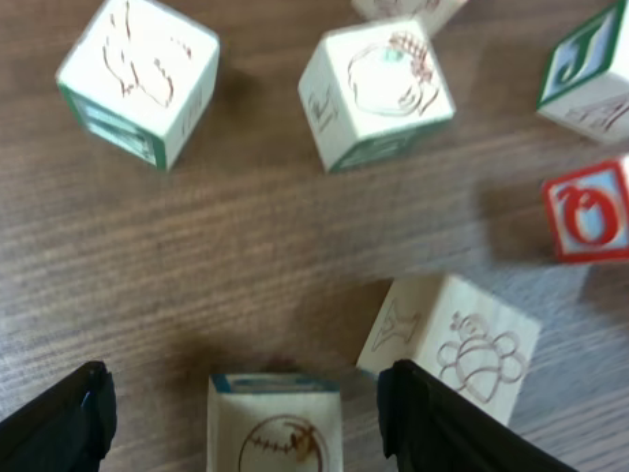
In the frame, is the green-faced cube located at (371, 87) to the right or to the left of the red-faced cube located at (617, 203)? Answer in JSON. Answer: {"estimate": "left"}
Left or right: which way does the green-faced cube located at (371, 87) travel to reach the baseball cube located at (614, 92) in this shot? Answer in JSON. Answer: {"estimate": "right"}
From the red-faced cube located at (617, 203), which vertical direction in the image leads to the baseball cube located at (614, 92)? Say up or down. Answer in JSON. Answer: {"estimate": "up"}
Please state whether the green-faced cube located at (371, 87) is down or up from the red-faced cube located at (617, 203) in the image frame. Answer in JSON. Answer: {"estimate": "up"}
